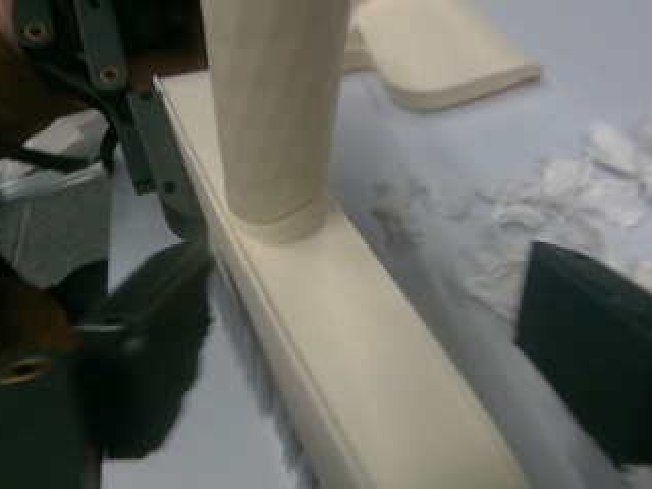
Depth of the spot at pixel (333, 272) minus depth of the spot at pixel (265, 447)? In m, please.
That's about -0.116 m.
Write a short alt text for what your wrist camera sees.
A cream brush with grey bristles stands close to the camera on a pale table, with crumpled white scraps nearby.
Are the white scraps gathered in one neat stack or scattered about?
They are scattered loosely about.
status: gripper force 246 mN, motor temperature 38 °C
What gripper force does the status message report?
The status message reports a gripper force of 246 mN.
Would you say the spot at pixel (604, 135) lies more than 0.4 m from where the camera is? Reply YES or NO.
NO
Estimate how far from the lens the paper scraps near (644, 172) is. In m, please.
The camera is 0.234 m from the paper scraps near (644, 172).
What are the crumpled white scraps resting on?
The scraps are resting on the pale table surface.
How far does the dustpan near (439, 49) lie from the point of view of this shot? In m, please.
I'd say 0.340 m.
